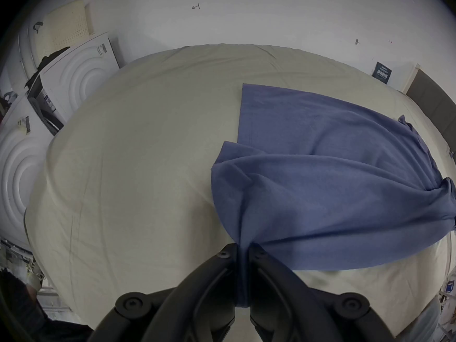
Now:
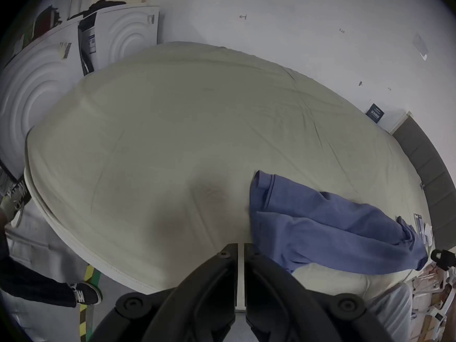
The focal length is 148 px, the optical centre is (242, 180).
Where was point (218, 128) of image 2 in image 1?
[142, 209]
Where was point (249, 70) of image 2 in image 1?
[207, 67]
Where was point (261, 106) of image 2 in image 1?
[210, 132]
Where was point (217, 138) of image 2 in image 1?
[142, 230]
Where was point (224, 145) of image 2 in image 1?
[150, 242]
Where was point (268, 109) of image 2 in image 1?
[223, 131]
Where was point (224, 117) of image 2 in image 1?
[151, 181]
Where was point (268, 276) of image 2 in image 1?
on the gripper
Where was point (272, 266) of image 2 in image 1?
on the gripper
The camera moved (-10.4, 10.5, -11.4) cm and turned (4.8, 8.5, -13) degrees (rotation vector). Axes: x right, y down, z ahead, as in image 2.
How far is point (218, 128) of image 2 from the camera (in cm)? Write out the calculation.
Same point in image 1: (142, 209)
Lens distortion: too large to triangulate
Depth by eye ~ 24.1 cm
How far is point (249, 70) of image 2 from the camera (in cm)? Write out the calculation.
Same point in image 1: (207, 67)
Lens distortion: too large to triangulate
Depth by eye ~ 46.1 cm
